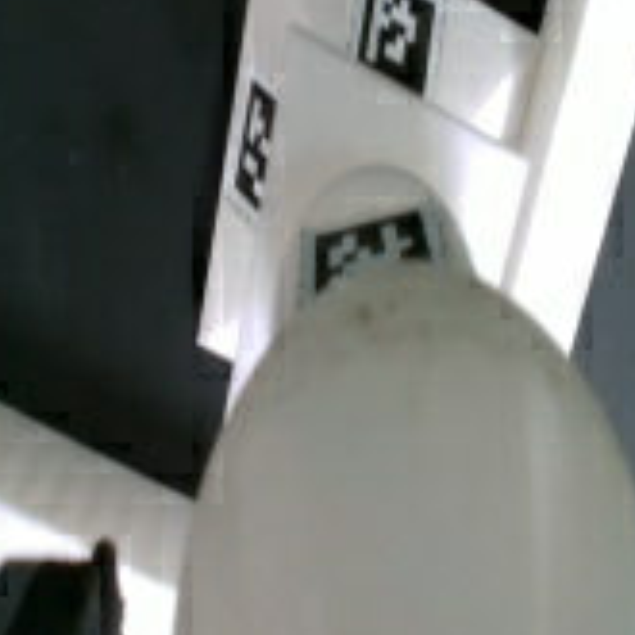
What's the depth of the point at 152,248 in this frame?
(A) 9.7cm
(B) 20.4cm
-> (B) 20.4cm
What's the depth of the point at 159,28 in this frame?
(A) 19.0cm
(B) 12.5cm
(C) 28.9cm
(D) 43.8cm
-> (A) 19.0cm
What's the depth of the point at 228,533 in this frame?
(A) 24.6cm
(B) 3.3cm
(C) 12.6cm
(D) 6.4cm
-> (D) 6.4cm
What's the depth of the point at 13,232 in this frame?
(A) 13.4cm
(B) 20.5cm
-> (B) 20.5cm
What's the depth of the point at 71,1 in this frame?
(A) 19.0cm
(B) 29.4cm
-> (A) 19.0cm
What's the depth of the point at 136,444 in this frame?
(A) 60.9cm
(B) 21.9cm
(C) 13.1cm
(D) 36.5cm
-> (B) 21.9cm
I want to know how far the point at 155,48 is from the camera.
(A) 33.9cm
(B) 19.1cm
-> (B) 19.1cm
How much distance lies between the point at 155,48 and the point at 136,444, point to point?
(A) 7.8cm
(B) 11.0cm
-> (A) 7.8cm
